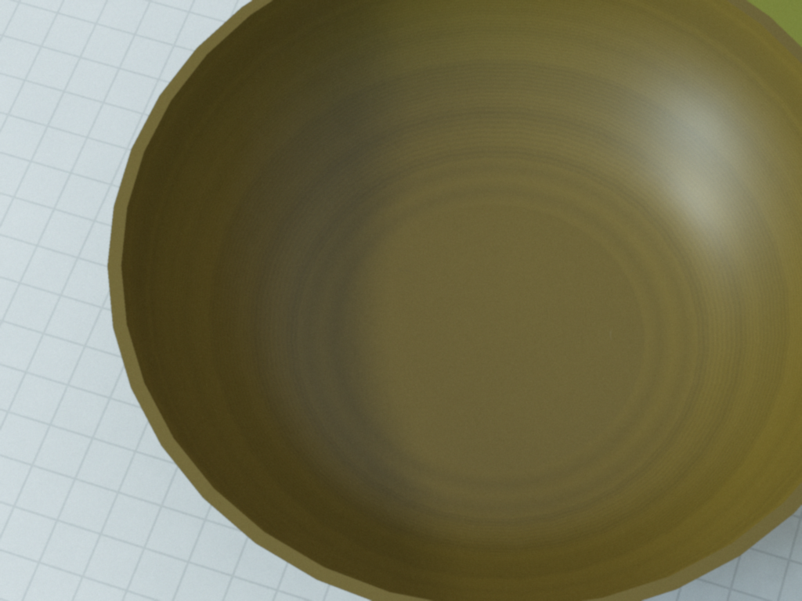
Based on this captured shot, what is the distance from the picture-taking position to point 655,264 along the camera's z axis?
1.686 feet

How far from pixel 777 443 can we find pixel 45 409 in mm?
167

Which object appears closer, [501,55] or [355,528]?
[355,528]

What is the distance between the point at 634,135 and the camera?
0.520m

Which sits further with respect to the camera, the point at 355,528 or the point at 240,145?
the point at 240,145

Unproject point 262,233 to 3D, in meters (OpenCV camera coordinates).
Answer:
(-0.032, -0.016, 0.509)

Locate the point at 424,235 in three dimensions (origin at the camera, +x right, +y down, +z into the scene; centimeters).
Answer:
(0.6, -1.6, 51.9)

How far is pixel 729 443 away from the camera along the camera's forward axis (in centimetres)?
48.2

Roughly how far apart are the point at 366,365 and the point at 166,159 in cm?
6.6

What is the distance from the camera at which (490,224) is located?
0.520 meters

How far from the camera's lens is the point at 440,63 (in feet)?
1.714

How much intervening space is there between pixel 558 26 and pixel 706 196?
0.054 m

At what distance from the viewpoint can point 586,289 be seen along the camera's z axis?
1.680 feet

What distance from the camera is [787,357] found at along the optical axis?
48.6 cm

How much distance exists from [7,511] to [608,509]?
136 millimetres

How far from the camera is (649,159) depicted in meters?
0.519

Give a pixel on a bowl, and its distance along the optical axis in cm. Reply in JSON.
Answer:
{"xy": [475, 289], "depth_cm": 51.3}
